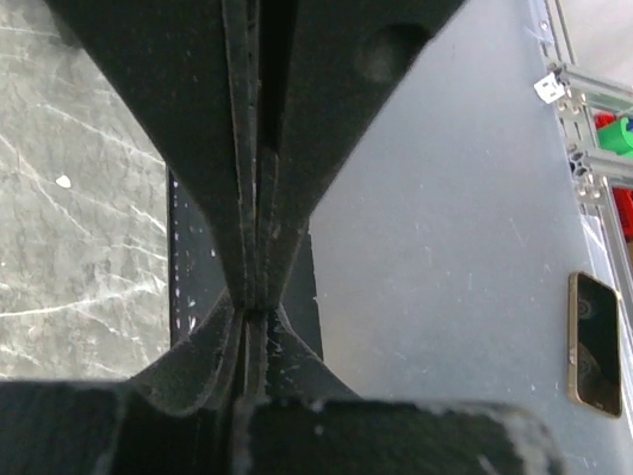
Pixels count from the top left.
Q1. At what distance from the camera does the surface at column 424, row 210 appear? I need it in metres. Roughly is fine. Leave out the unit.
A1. 0.51

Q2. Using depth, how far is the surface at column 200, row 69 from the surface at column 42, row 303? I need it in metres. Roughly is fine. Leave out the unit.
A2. 0.31

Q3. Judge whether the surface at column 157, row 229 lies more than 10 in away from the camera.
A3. yep

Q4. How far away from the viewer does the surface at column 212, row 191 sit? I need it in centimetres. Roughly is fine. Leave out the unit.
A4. 8

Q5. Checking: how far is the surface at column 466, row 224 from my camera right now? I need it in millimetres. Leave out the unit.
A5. 536

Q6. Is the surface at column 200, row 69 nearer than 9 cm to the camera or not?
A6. yep

